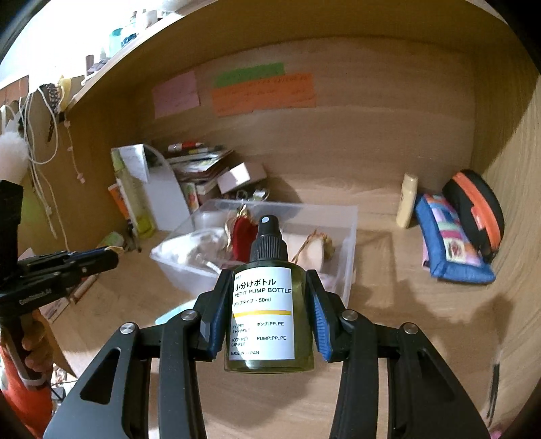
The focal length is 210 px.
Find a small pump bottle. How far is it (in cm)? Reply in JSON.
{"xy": [269, 333], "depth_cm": 7.4}
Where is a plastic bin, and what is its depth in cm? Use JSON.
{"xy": [337, 221], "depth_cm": 29.7}
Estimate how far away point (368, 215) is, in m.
0.385
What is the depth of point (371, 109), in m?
0.281
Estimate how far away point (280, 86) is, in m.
0.313
